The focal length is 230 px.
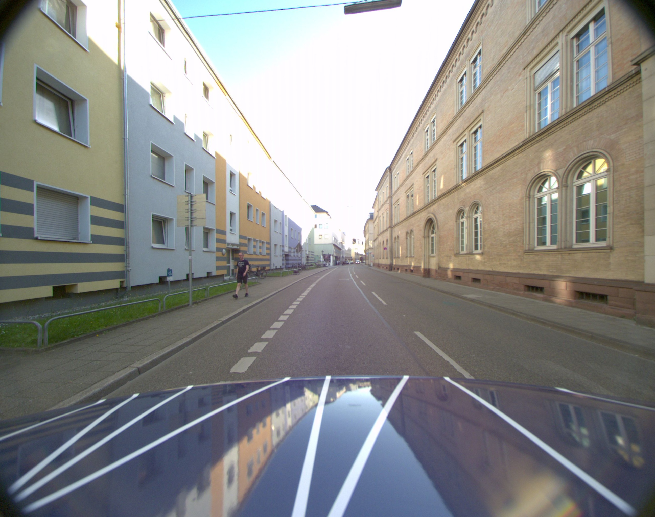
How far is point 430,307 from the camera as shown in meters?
8.05

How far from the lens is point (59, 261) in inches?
234

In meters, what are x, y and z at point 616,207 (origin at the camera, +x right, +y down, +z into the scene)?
(7.34, -1.38, 5.86)

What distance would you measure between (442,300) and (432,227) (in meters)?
10.8

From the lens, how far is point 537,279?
323 inches

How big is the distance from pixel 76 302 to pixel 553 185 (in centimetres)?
1527

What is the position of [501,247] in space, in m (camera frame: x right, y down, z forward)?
(7.59, -0.59, 10.08)

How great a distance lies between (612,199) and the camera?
593 centimetres

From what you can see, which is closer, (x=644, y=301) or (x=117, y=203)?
(x=644, y=301)

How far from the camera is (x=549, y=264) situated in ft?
25.4

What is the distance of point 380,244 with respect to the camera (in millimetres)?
39447

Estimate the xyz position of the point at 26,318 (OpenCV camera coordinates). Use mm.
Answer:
(-7096, 1344, 5407)

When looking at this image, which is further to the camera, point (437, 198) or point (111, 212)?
point (437, 198)

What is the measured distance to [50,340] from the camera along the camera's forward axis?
4143 millimetres

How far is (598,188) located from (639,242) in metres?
2.01

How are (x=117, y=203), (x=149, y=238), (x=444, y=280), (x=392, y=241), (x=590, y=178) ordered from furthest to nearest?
(x=392, y=241) > (x=444, y=280) > (x=149, y=238) > (x=117, y=203) > (x=590, y=178)

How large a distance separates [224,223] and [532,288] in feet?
51.3

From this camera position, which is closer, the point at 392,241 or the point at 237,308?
the point at 237,308

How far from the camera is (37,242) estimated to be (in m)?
5.70

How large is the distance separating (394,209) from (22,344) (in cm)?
3086

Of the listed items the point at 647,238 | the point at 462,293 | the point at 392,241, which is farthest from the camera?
the point at 392,241

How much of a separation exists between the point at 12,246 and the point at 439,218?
18861 mm

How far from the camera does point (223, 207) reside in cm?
1440
